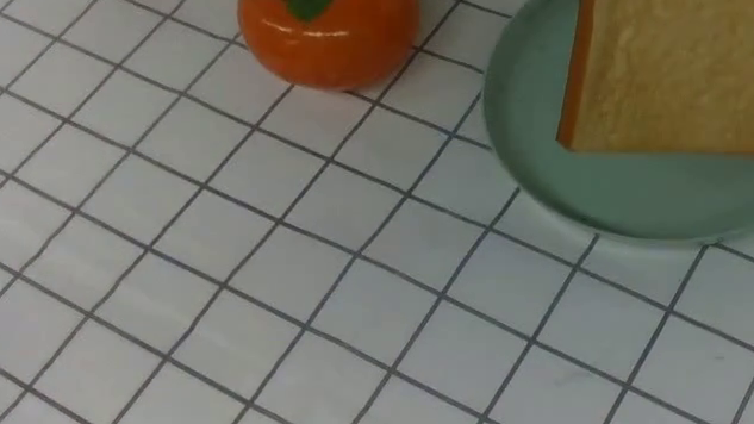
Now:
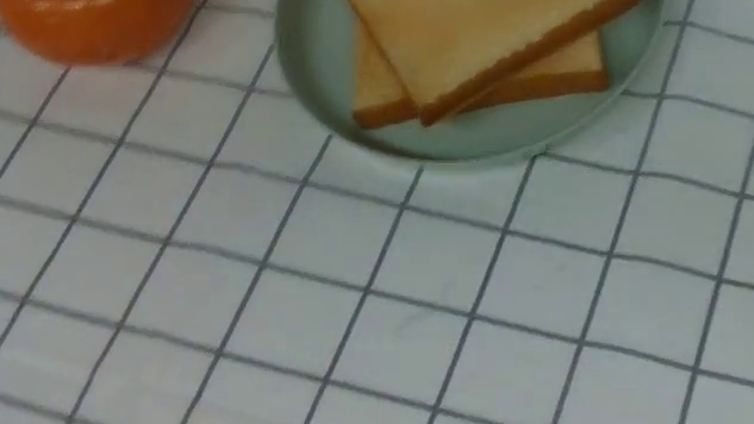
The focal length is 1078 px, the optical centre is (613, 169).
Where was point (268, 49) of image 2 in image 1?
[473, 101]
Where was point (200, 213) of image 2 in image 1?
[391, 237]
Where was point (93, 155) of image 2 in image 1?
[304, 167]
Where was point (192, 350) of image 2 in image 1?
[367, 363]
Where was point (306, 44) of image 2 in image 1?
[512, 100]
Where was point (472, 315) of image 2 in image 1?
[627, 385]
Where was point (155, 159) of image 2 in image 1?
[359, 180]
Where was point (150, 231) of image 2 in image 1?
[344, 244]
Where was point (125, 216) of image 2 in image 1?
[324, 226]
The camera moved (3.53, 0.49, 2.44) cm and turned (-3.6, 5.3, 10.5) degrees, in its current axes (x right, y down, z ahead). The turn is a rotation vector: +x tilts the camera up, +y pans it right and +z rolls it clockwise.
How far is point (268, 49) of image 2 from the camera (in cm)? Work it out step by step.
Same point in image 1: (473, 101)
Lens distortion: small
Without the rotation = (473, 101) rotated by (3.6, -5.3, -10.5) degrees = (353, 68)
Parallax in x = 353 - 268 = 85 px
Pixels from centre = 353 - 613 = -260 px
Depth = (focal length * move right - pixels from centre * move ahead) / parallax = (1078 * 3.53 - (-260) * 2.44) / 85 = (3805.34 - (-634.4)) / 85 = 4439.74 / 85 = 52.2 cm
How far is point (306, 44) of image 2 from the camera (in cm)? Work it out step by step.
Same point in image 1: (512, 100)
Lens distortion: small
Without the rotation = (512, 100) rotated by (3.6, -5.3, -10.5) degrees = (392, 60)
Parallax in x = 392 - 306 = 86 px
Pixels from centre = 392 - 613 = -221 px
Depth = (focal length * move right - pixels from centre * move ahead) / parallax = (1078 * 3.53 - (-221) * 2.44) / 86 = (3805.34 - (-539.24)) / 86 = 4344.58 / 86 = 50.5 cm
